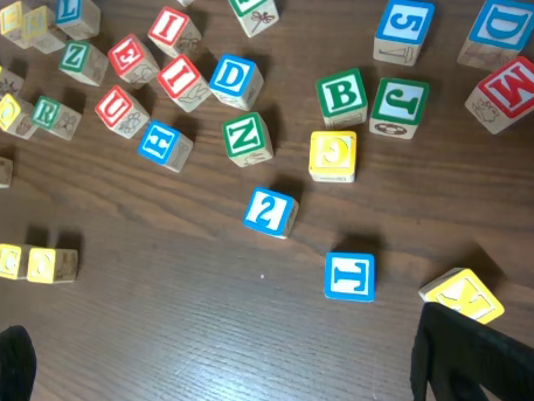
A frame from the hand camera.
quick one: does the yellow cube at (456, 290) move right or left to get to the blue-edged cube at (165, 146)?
Left
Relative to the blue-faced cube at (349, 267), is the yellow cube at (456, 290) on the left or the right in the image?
Right
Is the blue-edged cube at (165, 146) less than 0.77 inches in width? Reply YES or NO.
NO
